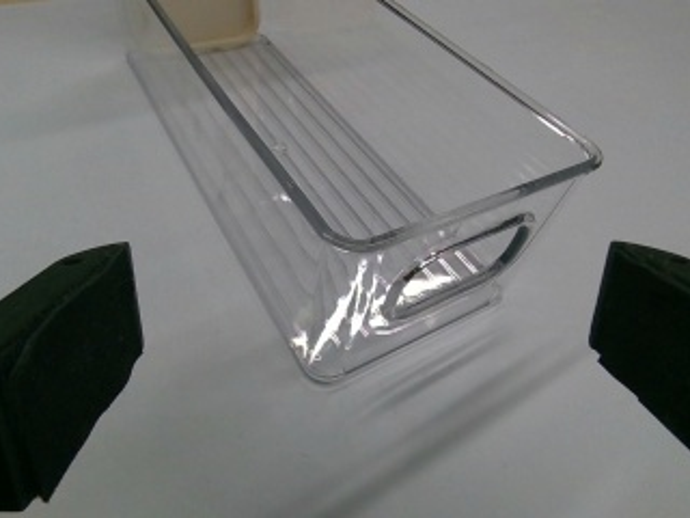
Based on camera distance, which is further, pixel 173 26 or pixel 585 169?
pixel 173 26

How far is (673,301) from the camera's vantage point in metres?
0.075

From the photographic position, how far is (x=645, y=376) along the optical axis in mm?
81

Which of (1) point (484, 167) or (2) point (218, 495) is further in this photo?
(1) point (484, 167)

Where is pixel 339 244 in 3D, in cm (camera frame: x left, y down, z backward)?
(0.1, -0.3, -10.7)

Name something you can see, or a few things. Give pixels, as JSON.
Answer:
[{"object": "beige case", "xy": [218, 22]}]

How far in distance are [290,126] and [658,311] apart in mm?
215

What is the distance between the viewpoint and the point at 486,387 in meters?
0.169

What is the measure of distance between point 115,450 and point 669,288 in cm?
14.6

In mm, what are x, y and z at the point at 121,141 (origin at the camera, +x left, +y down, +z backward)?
(112, -59, -232)

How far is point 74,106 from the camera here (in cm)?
24.7

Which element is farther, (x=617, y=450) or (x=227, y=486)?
(x=617, y=450)

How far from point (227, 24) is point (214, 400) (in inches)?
9.80

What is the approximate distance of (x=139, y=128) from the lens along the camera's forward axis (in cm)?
24.1

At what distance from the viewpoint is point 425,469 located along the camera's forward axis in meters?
0.147

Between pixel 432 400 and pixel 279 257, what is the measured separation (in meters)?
0.083

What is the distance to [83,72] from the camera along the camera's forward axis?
0.270 meters

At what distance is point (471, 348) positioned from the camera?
0.179 m
